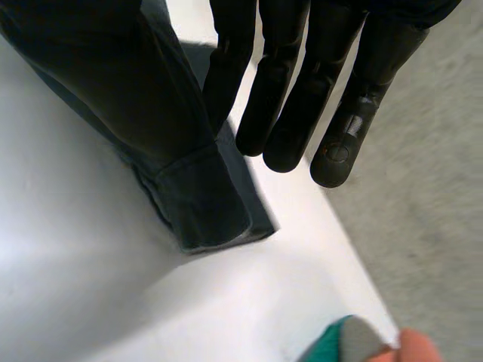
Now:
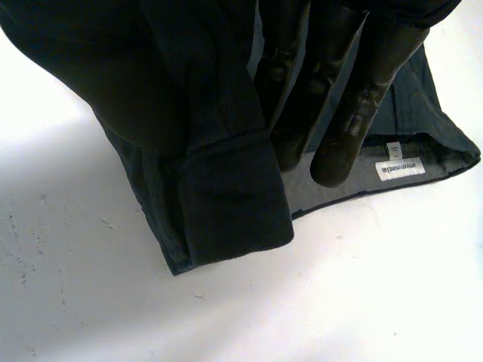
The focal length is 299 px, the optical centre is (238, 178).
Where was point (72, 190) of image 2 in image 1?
out of view
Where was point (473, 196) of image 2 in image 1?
[267, 295]
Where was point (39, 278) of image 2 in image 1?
out of view
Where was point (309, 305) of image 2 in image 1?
out of view
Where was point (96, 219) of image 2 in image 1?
out of view
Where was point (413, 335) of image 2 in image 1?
out of view
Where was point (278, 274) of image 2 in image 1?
out of view
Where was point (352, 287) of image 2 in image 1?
out of view
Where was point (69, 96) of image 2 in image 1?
out of view
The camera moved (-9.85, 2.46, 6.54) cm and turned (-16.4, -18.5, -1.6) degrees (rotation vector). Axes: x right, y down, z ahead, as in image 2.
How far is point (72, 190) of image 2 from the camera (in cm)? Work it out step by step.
Same point in image 1: out of view, so can't triangulate
Estimated depth ≈ 14.3 cm
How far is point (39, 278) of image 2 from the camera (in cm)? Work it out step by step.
Same point in image 1: out of view, so can't triangulate
Estimated depth ≈ 12.9 cm
